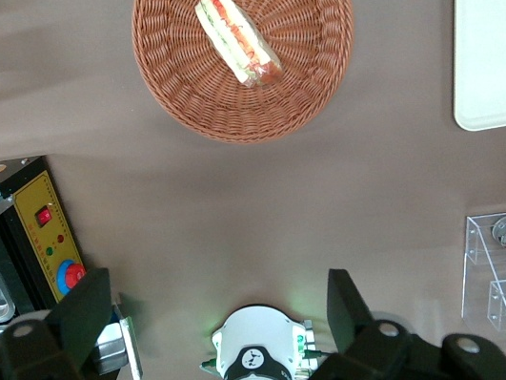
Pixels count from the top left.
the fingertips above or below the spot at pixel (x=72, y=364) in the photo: Above.
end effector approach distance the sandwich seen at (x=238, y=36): 31.0cm.
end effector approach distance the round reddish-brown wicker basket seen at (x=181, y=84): 41.1cm.
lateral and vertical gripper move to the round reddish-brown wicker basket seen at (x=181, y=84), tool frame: 8.7cm left / 9.2cm up.
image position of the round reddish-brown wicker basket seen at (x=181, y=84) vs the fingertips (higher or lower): Higher.
